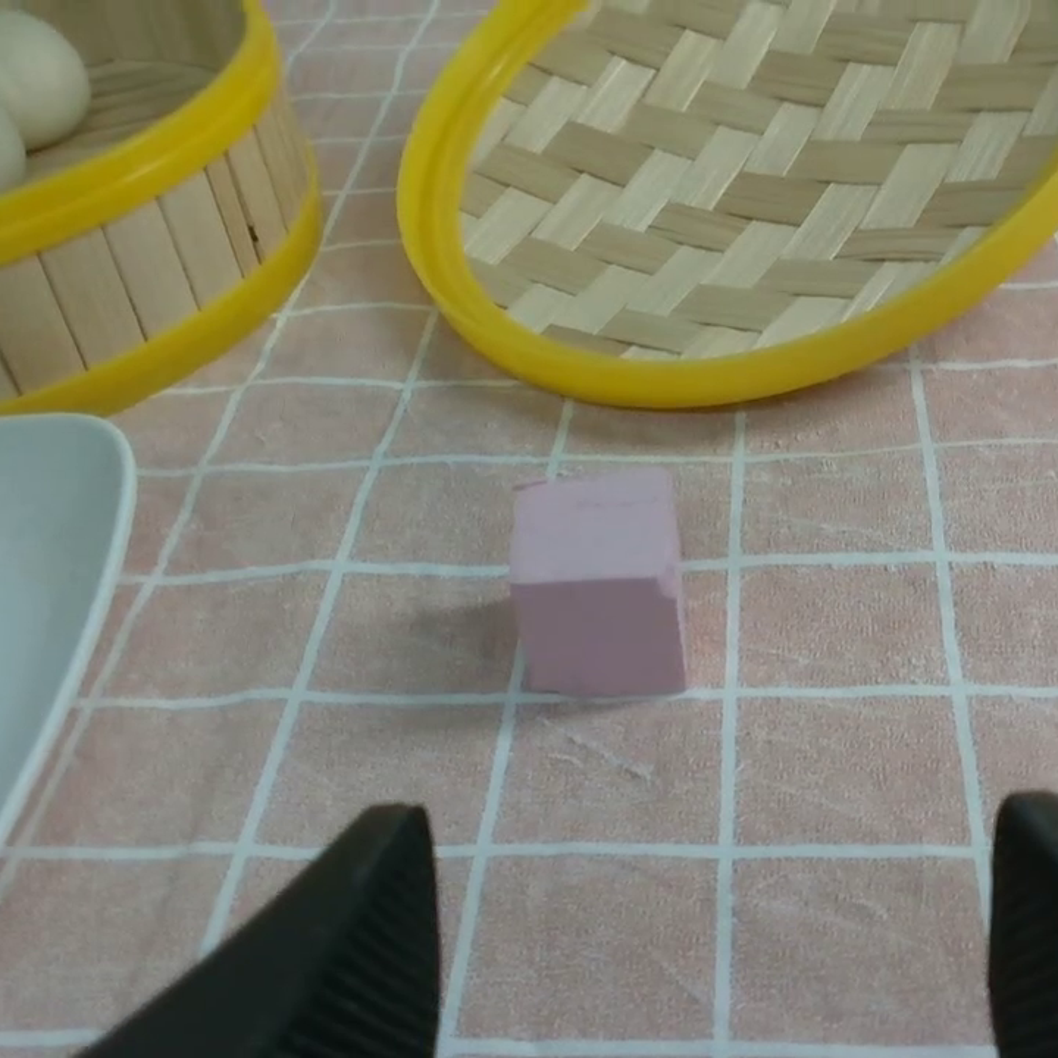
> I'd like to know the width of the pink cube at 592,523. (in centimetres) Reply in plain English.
3.4 cm
